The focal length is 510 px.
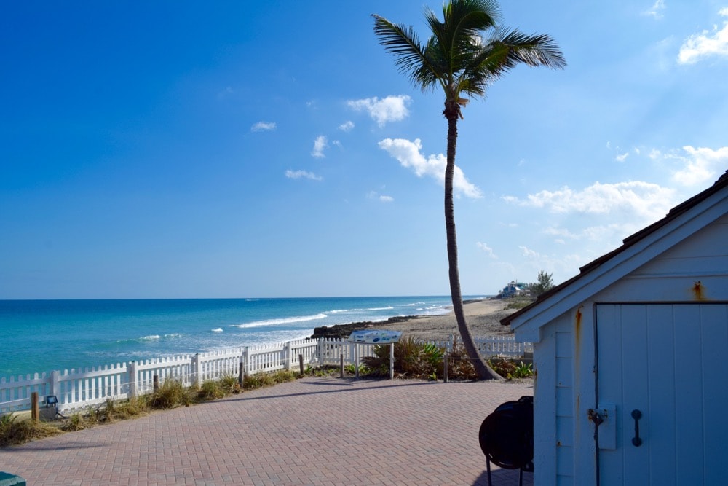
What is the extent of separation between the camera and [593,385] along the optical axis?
14.9ft

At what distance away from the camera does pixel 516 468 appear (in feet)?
18.9

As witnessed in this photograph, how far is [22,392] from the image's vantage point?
10078mm

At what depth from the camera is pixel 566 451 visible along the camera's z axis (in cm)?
467

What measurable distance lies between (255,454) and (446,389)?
6855 millimetres

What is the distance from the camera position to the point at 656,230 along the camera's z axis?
4250 millimetres

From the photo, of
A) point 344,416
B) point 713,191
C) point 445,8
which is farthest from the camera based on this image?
point 445,8

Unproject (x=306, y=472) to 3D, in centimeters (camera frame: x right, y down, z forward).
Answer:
(-79, 315, 704)

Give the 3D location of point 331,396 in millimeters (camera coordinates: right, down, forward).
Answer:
(-812, 3833, 12836)

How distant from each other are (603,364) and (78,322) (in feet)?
248

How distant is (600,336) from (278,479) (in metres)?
4.55

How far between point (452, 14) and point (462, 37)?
0.66m

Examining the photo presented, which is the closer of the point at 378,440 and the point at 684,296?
the point at 684,296

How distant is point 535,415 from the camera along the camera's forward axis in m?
4.82

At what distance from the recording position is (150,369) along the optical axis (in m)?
11.8

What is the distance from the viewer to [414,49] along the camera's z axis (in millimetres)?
14828

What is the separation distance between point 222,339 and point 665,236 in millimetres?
42697

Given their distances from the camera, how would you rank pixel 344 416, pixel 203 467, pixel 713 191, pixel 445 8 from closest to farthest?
pixel 713 191 < pixel 203 467 < pixel 344 416 < pixel 445 8

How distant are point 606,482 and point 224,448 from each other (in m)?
5.89

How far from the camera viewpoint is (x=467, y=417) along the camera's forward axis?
10.3 meters

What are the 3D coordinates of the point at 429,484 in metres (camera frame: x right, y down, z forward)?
(0.83, 3.09, 6.55)

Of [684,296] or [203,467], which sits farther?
[203,467]

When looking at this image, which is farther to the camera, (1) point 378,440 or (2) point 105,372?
(2) point 105,372
